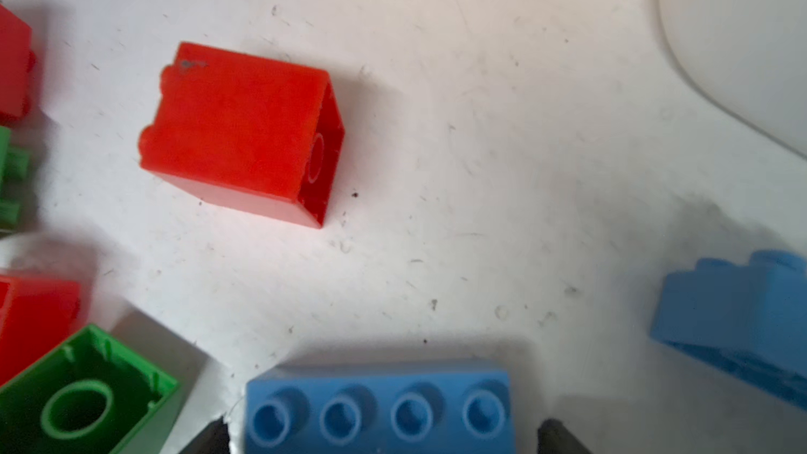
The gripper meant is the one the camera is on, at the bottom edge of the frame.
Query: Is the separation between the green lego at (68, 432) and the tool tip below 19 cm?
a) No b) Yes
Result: b
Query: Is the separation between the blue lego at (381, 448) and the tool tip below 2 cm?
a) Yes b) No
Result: a
